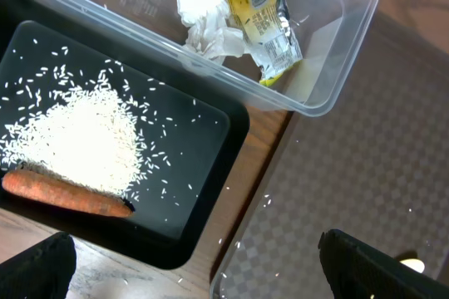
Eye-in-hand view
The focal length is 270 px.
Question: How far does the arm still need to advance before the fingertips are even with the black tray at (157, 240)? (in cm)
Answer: The forward distance from the fingertips along the approach axis to the black tray at (157, 240) is 15.7 centimeters.

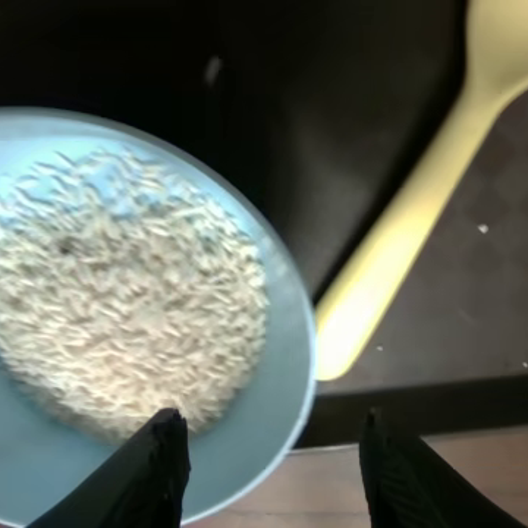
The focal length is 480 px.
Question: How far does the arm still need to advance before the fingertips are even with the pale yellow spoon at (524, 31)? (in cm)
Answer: The forward distance from the fingertips along the approach axis to the pale yellow spoon at (524, 31) is 6.4 centimeters.

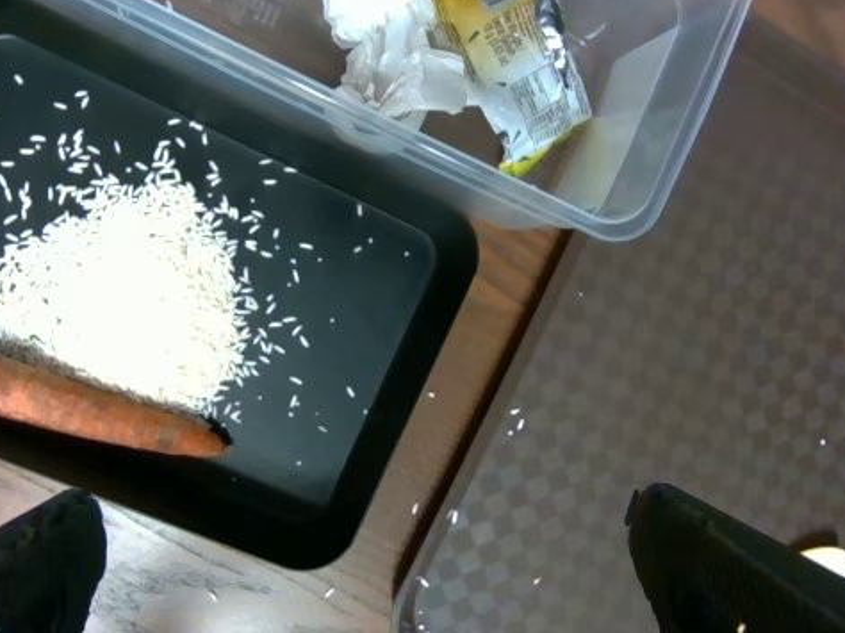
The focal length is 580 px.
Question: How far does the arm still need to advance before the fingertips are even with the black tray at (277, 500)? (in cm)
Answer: The forward distance from the fingertips along the approach axis to the black tray at (277, 500) is 15.9 centimeters.

